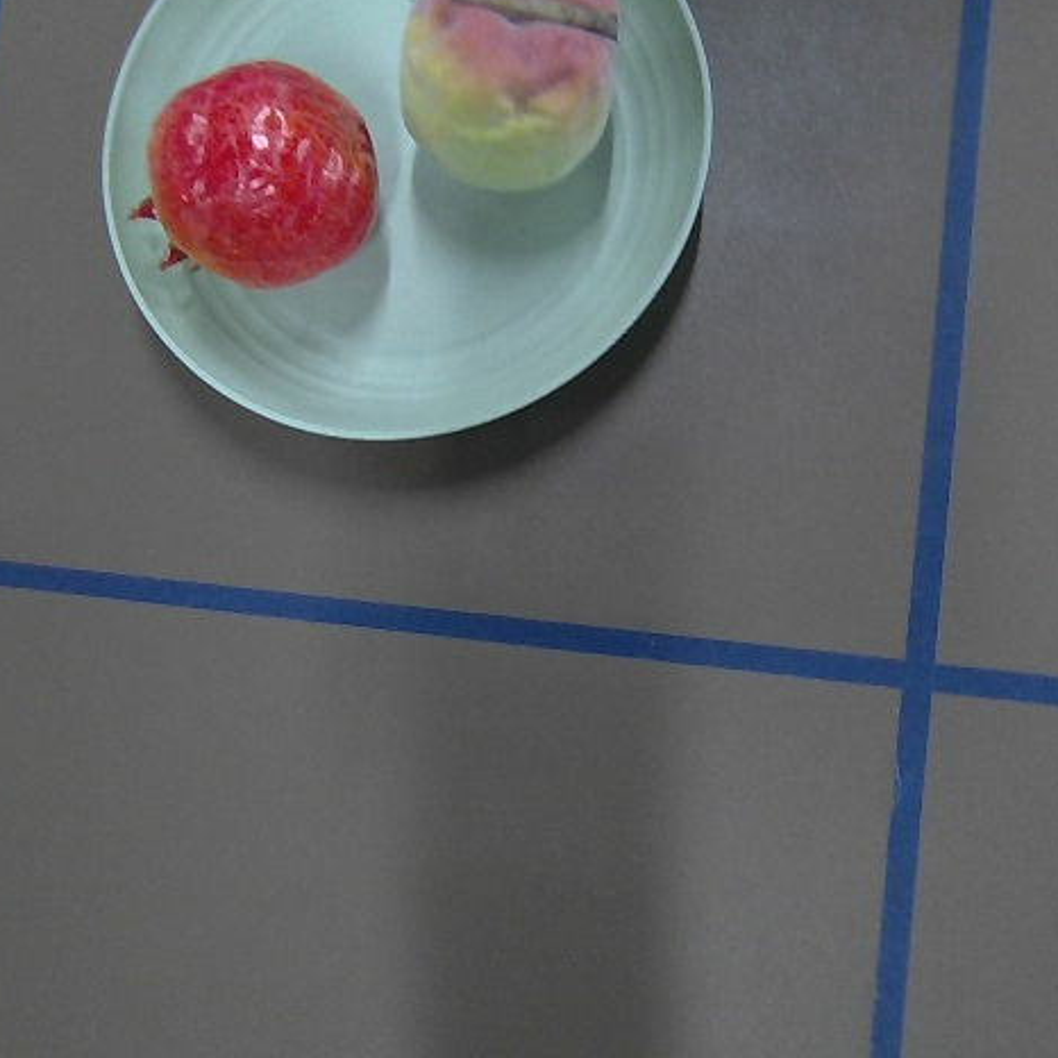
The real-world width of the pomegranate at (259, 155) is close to 3.0 inches.
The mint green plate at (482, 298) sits 15.6 inches from the camera.
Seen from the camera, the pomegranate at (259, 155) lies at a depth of 13.4 inches.
